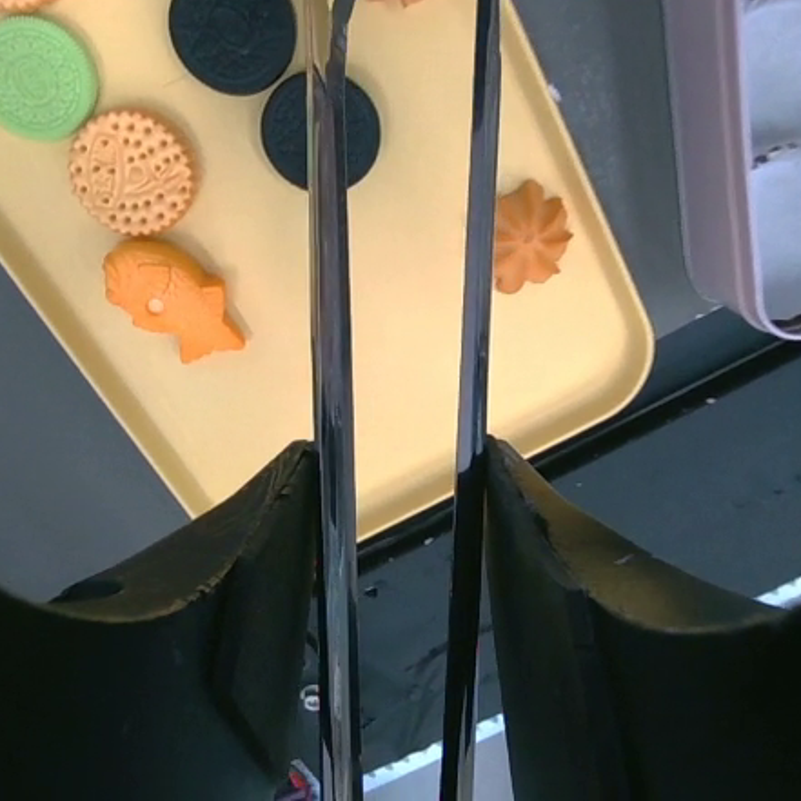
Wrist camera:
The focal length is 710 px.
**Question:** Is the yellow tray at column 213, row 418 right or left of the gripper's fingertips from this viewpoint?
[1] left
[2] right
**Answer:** 1

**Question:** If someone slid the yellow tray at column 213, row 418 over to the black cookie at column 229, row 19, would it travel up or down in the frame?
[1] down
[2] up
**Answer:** 2

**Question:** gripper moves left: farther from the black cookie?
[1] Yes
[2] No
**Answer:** 2

